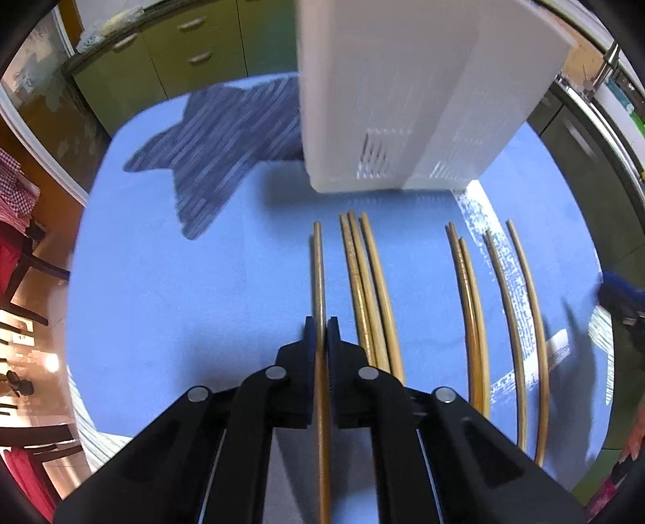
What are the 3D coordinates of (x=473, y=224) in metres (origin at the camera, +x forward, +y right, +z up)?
(0.165, 0.120, 0.031)

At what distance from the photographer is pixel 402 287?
147 mm

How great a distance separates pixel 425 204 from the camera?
0.553 feet

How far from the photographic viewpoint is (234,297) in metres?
0.142

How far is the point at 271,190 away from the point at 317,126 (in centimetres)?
6.9

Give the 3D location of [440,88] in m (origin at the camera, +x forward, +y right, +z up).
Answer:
(0.083, 0.055, 0.081)

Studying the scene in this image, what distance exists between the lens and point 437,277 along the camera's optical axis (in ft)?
0.492

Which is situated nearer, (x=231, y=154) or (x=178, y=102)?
(x=231, y=154)

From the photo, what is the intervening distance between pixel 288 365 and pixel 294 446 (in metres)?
0.072

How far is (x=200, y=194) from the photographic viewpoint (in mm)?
166

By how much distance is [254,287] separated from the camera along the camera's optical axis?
5.68 inches

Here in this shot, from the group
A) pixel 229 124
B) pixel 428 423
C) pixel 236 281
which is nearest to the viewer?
pixel 428 423

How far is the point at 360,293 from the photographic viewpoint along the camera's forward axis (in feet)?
0.468

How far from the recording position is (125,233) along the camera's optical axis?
6.07 inches

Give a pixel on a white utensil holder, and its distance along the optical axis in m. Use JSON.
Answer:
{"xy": [403, 93], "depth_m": 0.088}

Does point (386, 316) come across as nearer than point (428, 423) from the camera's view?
No

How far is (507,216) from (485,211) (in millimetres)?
28

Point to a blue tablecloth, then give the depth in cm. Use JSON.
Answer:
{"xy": [161, 306], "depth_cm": 13.7}

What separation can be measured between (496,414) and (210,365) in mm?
195
